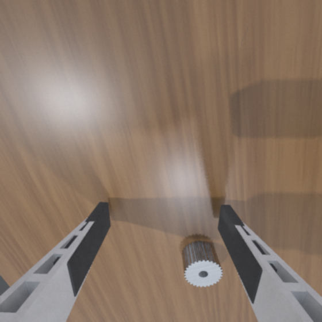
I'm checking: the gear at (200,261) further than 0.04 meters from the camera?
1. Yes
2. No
1
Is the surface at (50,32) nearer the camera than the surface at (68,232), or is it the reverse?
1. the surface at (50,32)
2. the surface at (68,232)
1
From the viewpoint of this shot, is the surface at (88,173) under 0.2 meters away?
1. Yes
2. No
1
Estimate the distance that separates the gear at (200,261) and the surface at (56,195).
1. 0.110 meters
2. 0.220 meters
1
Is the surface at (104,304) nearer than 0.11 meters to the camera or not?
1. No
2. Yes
1
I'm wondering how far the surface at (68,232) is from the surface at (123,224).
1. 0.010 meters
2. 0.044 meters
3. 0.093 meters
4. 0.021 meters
2
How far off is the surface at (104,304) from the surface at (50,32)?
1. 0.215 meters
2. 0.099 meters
1
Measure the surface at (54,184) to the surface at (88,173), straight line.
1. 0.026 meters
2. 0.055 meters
1
